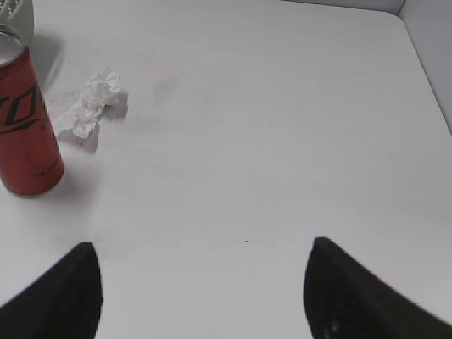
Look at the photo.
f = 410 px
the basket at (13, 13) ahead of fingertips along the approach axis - 36 cm.
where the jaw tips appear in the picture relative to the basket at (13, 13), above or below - Below.
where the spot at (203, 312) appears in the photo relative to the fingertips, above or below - Below.
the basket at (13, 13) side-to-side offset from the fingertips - 19 cm to the left.
